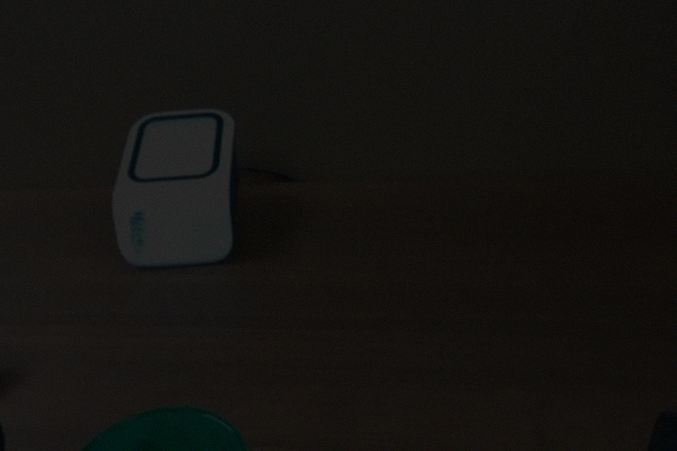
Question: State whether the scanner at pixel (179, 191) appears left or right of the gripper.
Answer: left

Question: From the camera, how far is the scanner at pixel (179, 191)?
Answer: 49.8 cm

